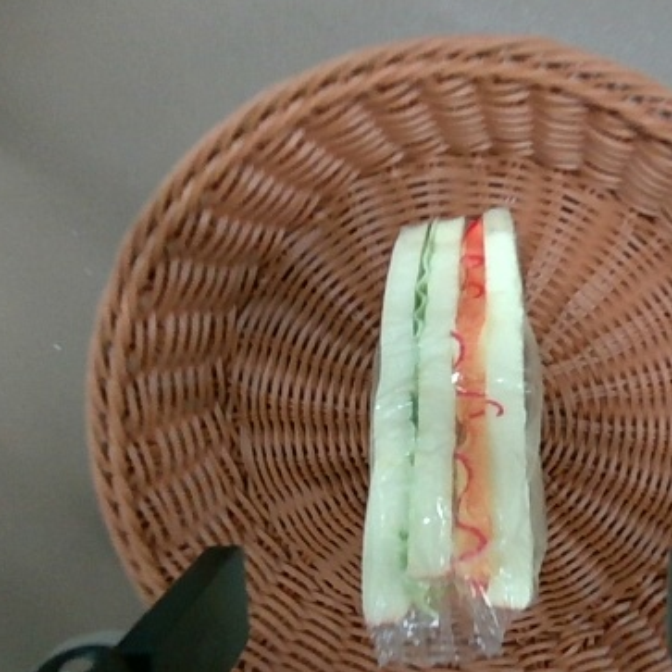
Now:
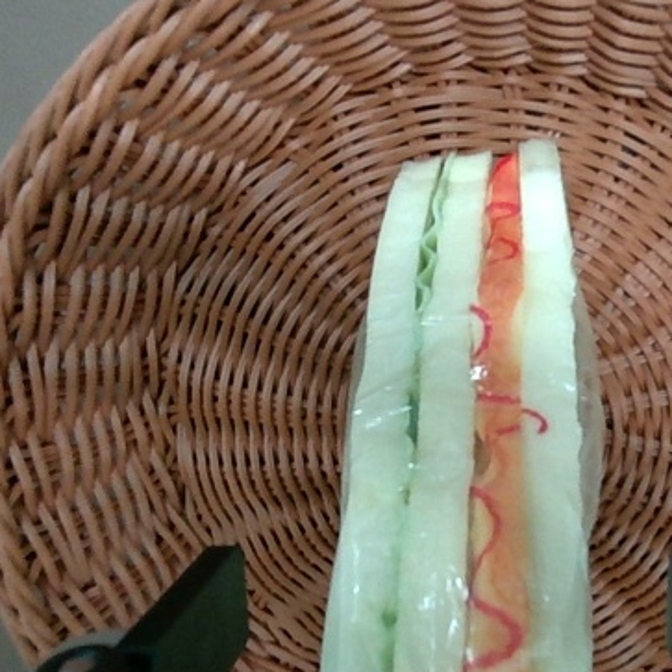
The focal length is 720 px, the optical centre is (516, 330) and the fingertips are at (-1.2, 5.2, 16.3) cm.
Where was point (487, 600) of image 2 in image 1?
[465, 522]
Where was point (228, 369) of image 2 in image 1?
[277, 383]
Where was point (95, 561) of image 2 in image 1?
[188, 529]
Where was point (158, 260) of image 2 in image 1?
[224, 305]
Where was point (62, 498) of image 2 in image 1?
[163, 483]
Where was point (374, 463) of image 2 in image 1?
[390, 439]
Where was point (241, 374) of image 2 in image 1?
[287, 387]
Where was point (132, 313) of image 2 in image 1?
[206, 345]
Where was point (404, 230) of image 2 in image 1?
[404, 279]
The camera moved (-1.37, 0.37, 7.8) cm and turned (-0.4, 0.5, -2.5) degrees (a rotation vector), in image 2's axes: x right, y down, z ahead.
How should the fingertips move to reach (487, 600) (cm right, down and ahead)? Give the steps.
Match in image 1: (465, 522)
Lens distortion: small
Without the rotation = (465, 522) rotated by (0.4, -0.5, 2.5) degrees = (451, 514)
Shift in y = 514 - 600 = -86 px
Pixels from centre = 514 - 330 = 184 px
Depth = (focal length * move down - pixels from centre * move ahead) / shift = (720 * 0.37 - 184 * 7.8) / (-86) = (266.4 - 1435.2) / (-86) = -1168.8 / (-86) = 13.6 cm
Right of the camera = (x - centre x) * depth / focal length = (487 - 516) * 13.6 / 720 = -0.5 cm
Down from the camera = (y - centre y) * depth / focal length = (600 - 330) * 13.6 / 720 = 5.1 cm
From the fingertips = (right, down, depth) - fingertips = (-0.5, 5.1, 13.6) - (-1.2, 5.2, 16.3) = (0.7, -0.1, -2.7) cm
Between the fingers? maybe
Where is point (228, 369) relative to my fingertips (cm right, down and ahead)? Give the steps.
Match in image 1: (277, 383)
Lens distortion: small
Without the rotation = (277, 383) rotated by (0.4, -0.5, 2.5) degrees = (268, 367)
Shift in x = 268 - 228 = 40 px
Pixels from centre = 268 - 516 = -248 px
Depth = (focal length * move right - pixels from centre * move ahead) / shift = (720 * (-1.37) - (-248) * 7.8) / 40 = (-986.4 - (-1934.4)) / 40 = 948 / 40 = 23.7 cm
Right of the camera = (x - centre x) * depth / focal length = (228 - 516) * 23.7 / 720 = -9.5 cm
Down from the camera = (y - centre y) * depth / focal length = (369 - 330) * 23.7 / 720 = 1.3 cm
From the fingertips = (right, down, depth) - fingertips = (-9.5, 1.3, 23.7) - (-1.2, 5.2, 16.3) = (-8.3, -3.9, 7.4) cm
Between the fingers? no
